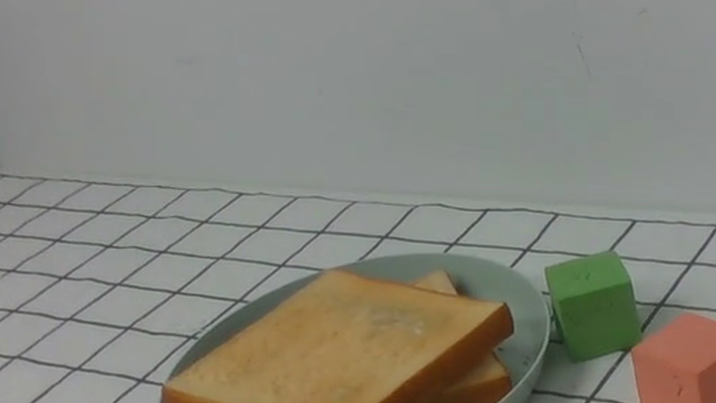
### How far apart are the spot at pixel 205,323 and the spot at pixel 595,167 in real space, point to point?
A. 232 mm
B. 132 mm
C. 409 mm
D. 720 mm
A.

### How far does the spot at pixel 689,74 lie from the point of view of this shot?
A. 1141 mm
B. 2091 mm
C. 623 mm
C.

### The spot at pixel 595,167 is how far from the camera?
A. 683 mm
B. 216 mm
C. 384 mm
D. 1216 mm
A.

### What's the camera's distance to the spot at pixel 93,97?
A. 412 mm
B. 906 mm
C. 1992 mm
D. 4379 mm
B.

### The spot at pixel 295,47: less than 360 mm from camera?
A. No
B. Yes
A.

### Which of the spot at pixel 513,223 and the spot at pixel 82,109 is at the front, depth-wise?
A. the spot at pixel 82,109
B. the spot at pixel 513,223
B.

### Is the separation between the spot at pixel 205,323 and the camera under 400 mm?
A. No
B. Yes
A.

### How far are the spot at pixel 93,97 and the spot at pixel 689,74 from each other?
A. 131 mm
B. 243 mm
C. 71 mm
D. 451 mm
D.

